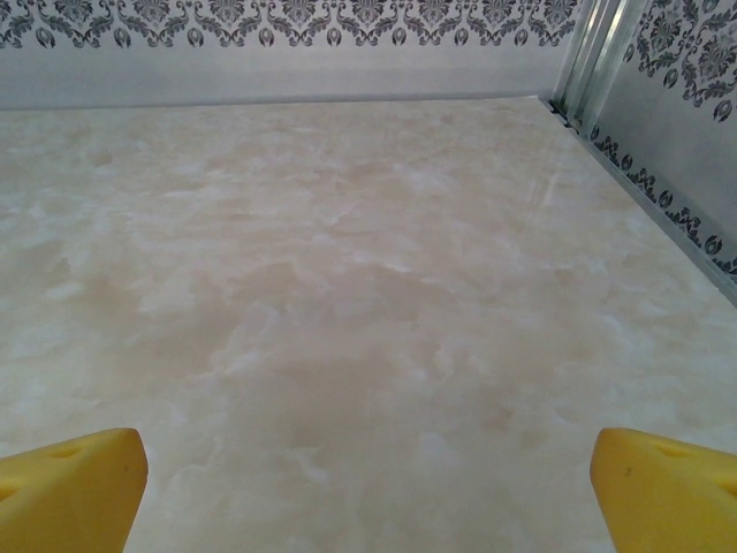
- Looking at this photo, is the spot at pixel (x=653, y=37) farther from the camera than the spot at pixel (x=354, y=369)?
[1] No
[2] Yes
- [2] Yes
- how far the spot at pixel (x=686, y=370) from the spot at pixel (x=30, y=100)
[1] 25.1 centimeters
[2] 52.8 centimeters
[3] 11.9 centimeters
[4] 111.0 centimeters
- [2] 52.8 centimeters
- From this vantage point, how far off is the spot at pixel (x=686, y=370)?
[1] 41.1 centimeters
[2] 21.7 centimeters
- [2] 21.7 centimeters
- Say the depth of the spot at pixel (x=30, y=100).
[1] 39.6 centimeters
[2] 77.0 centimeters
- [1] 39.6 centimeters
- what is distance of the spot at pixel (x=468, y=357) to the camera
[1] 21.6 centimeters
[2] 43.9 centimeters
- [1] 21.6 centimeters
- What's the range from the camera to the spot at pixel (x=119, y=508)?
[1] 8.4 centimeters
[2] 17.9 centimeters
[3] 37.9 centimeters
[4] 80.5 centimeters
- [1] 8.4 centimeters
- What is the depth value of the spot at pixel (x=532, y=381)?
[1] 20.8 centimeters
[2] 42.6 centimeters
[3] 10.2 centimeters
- [1] 20.8 centimeters
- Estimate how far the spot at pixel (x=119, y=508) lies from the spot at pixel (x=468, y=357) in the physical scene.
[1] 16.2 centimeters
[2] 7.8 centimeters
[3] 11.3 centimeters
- [1] 16.2 centimeters
